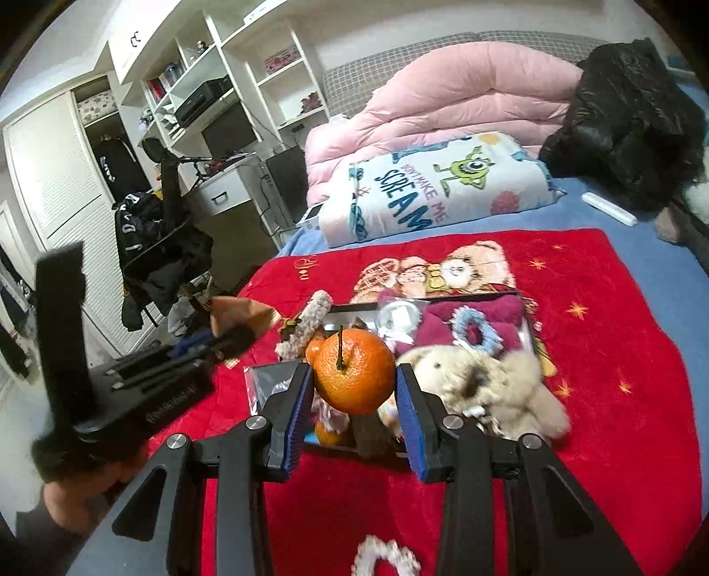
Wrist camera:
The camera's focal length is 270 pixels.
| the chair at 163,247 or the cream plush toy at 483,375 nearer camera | cream plush toy |
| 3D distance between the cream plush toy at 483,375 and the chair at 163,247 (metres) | 1.316 |
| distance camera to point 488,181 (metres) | 0.532 |
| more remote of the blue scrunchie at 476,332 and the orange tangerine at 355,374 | blue scrunchie |
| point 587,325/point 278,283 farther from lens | point 278,283 |
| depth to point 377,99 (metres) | 0.827 |
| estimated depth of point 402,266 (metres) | 0.513 |
